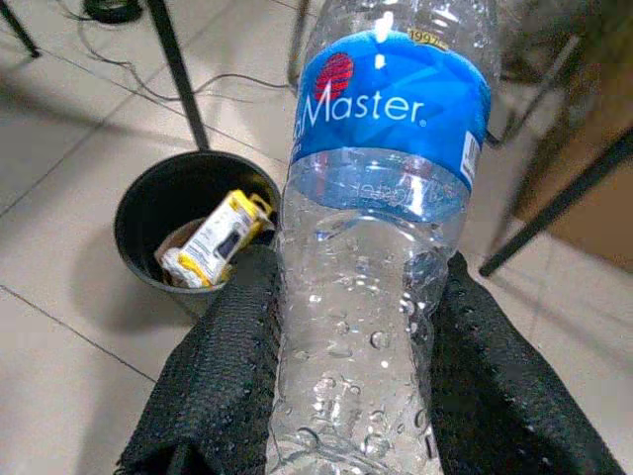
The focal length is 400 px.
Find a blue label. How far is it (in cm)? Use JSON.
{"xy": [391, 114], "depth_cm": 7.9}
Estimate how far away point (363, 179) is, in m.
0.08
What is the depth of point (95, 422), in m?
0.71
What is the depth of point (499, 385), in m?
0.06
